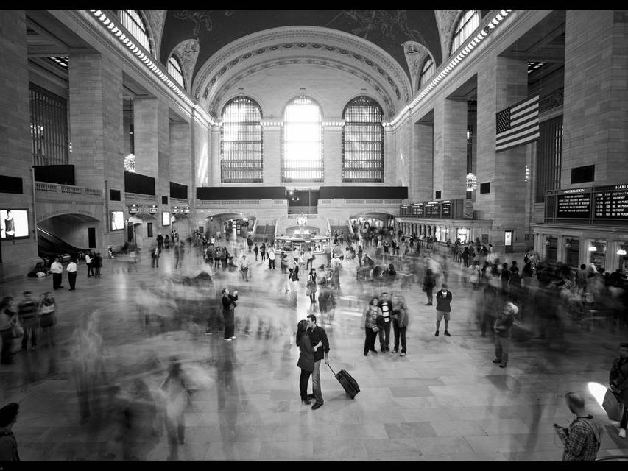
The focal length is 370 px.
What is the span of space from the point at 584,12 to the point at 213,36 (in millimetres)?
27214

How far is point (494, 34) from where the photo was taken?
20.2m

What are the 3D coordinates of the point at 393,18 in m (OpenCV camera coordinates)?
(6.21, -17.00, 28.76)

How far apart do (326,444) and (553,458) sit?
2334mm

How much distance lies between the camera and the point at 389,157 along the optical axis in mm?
44342

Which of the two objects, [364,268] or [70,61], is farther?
[70,61]

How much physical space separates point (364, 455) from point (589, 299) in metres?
6.86

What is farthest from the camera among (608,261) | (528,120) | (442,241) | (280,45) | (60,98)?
(280,45)

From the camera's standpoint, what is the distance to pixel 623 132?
1341 cm

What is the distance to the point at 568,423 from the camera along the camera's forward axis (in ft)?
14.2

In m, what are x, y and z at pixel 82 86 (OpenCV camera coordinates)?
(-12.22, -7.85, 19.34)

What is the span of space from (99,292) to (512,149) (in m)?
20.5

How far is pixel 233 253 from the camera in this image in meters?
21.6

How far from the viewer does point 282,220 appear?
113ft

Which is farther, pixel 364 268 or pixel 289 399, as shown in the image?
pixel 364 268

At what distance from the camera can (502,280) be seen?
10.1 metres

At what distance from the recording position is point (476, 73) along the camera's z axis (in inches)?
902

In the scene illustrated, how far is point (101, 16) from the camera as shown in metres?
17.9

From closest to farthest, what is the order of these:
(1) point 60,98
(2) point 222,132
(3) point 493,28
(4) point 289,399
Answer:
(4) point 289,399 < (3) point 493,28 < (1) point 60,98 < (2) point 222,132

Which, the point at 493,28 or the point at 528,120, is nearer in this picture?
the point at 528,120

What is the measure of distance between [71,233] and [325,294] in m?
16.7

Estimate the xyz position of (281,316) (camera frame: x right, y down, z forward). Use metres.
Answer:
(-0.77, 1.93, 8.72)

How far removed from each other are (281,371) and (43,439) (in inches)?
117
